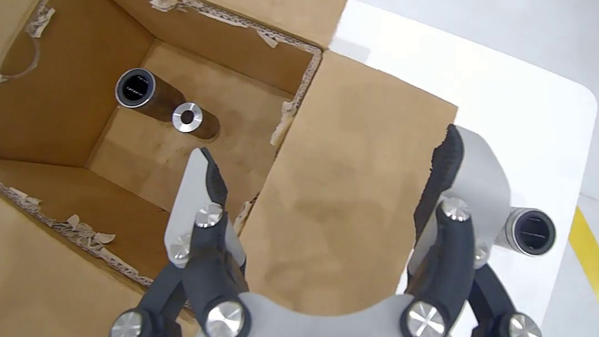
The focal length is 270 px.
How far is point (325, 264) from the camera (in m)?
0.192
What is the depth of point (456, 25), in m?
1.081
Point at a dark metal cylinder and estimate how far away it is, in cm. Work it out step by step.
Pixel: (142, 92)
Edges: (138, 111), (159, 78)
Size in pixels = √((159 - 138)² + (111 - 78)²) = 39 px
True size ≈ 4.6 cm
Distance from the camera = focal length · true size / size in pixels = 270 · 4.6 / 39 = 31.8 cm
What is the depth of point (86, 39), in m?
0.307
